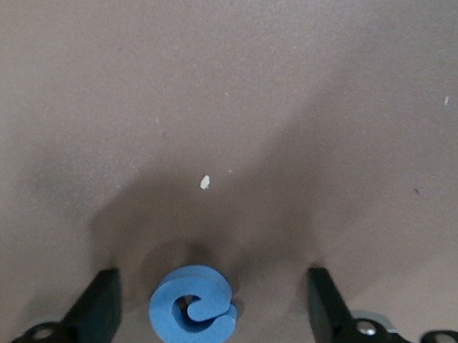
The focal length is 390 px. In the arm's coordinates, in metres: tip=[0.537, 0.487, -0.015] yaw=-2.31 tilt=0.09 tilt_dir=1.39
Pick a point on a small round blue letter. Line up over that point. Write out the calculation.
Small round blue letter: at (192, 310)
Spot straight below the gripper: (212, 281)
Error right in the image ≈ -0.005 m
Error up in the image ≈ 0.000 m
Image right, in the arm's axes = (cos(yaw), sin(yaw)) = (cos(-2.31), sin(-2.31)) = (-0.674, -0.739)
Image up, in the arm's axes = (-sin(yaw), cos(yaw)) = (0.739, -0.674)
Move = error right * image right + error up * image up = -0.005 * (-0.674, -0.739) + 0.000 * (0.739, -0.674) = (0.003, 0.004) m
New position = tip + move = (0.537, 0.487) + (0.003, 0.004) = (0.540, 0.491) m
Length of the move = sqrt(0.003^2 + 0.004^2) = 0.005 m
Lined up before the move (within 0.02 m)? 0.005 < 0.02, so yes
